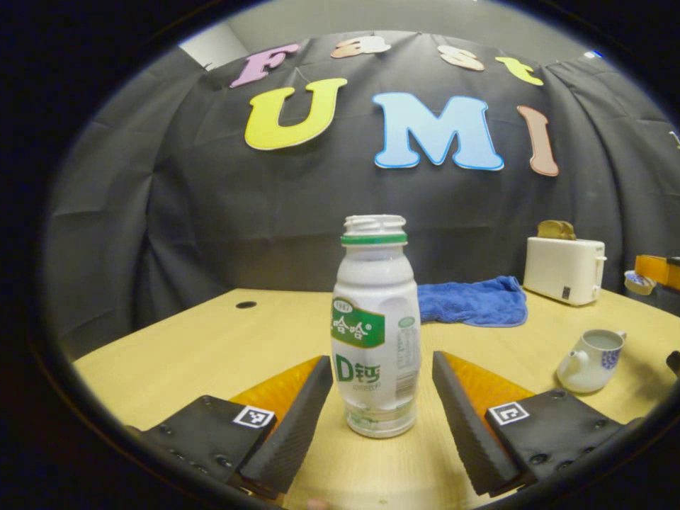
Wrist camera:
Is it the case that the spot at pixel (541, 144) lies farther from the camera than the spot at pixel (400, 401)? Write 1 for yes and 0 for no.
1
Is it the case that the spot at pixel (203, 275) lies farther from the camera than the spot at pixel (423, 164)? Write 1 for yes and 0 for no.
1
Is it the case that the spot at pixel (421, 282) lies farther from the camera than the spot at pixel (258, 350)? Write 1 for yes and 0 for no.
1
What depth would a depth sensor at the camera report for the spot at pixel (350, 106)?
approx. 53.2 centimeters
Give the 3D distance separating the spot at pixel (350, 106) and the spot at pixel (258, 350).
approx. 71.3 centimeters
